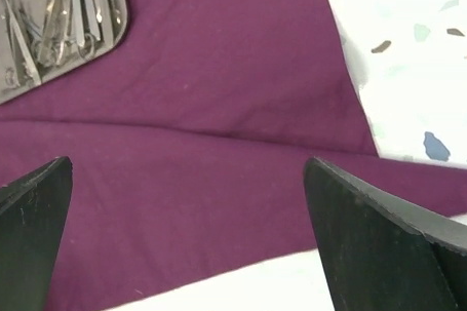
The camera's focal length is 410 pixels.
Input: What's the distance from the claw tips to the purple cloth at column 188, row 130? I need it in millimetres.
Output: Close to 209 mm.
